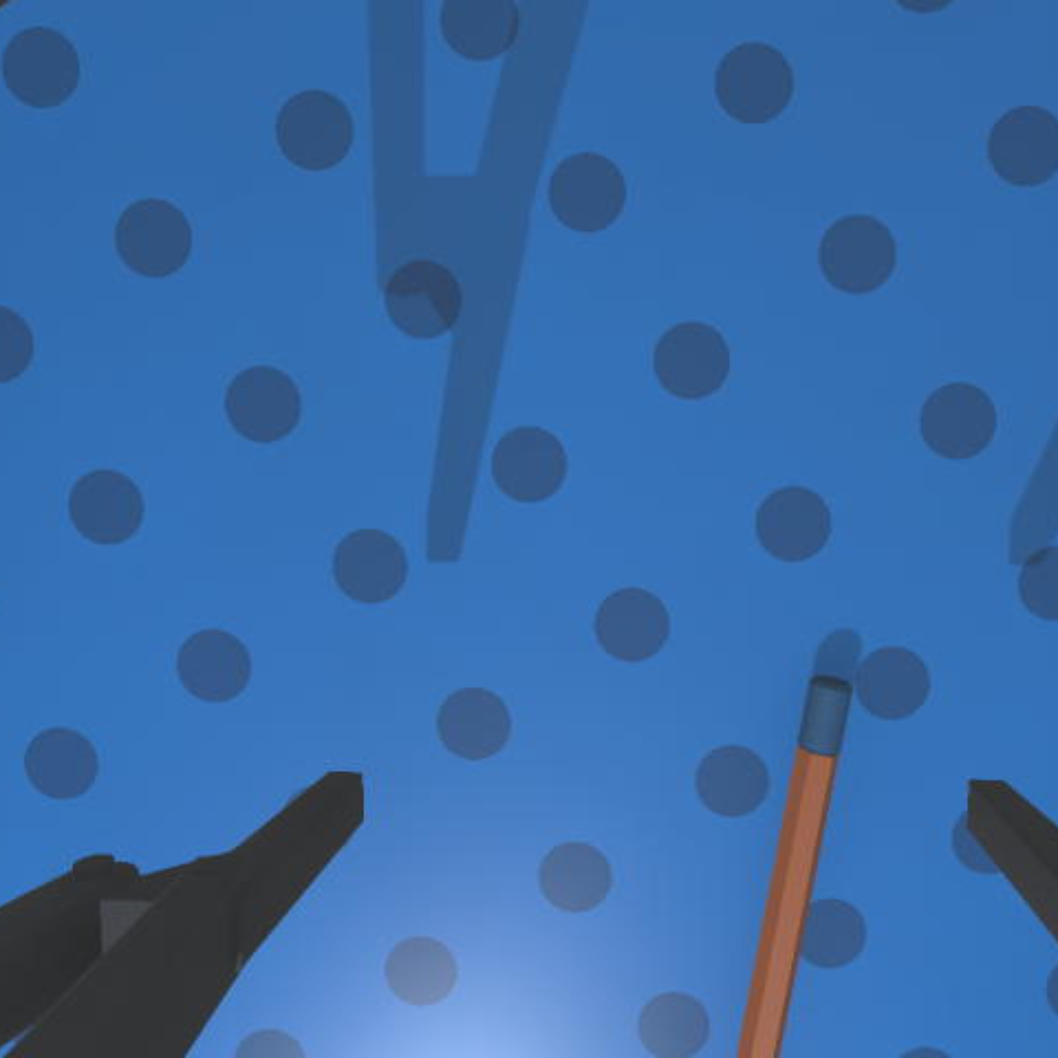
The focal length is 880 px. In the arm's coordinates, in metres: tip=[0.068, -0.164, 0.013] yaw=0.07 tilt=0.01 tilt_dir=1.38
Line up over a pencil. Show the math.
Pencil: pixel (794, 867)
Spot straight below the gripper: (664, 739)
Error right in the picture: about 0.026 m
Error up in the picture: about -0.024 m
Picture right, in the arm's axes = (cos(yaw), sin(yaw)) = (cos(0.07), sin(0.07)) = (0.998, 0.070)
Picture up, in the arm's axes = (-sin(yaw), cos(yaw)) = (-0.070, 0.998)
Move = error right * picture right + error up * picture up = 0.026 * (0.998, 0.070) + (-0.024) * (-0.070, 0.998) = (0.028, -0.022) m
Goal = tip + move = (0.068, -0.164) + (0.028, -0.022) = (0.096, -0.186) m
Distance to move = sqrt(0.028^2 + (-0.022)^2) = 0.036 m
Lined up to begin with (within 0.02 m)? 0.036 >= 0.02, so no
